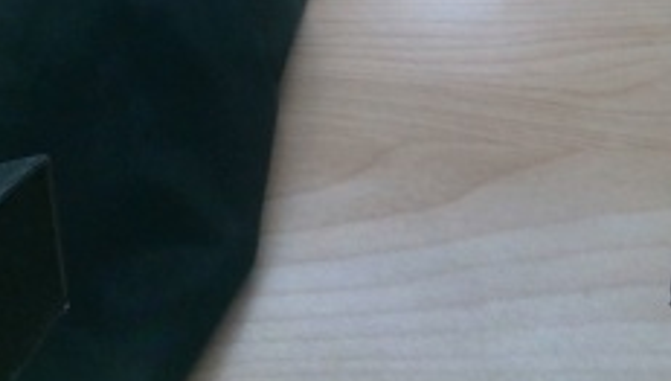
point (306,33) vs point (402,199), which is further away Point (306,33) sits farther back.
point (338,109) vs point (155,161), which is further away Point (338,109) sits farther back.
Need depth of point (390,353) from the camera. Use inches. Close to 7 in.
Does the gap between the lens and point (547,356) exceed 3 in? yep
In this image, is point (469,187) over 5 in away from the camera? yep
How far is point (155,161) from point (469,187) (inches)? Best guess: 4 in.
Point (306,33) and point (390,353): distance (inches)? Straight line: 5 in.
